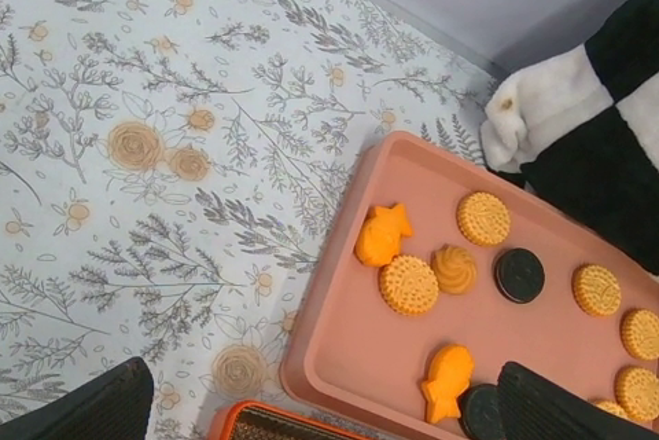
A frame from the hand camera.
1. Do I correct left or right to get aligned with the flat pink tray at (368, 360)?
right
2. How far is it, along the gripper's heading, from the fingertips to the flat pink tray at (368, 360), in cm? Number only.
16.6
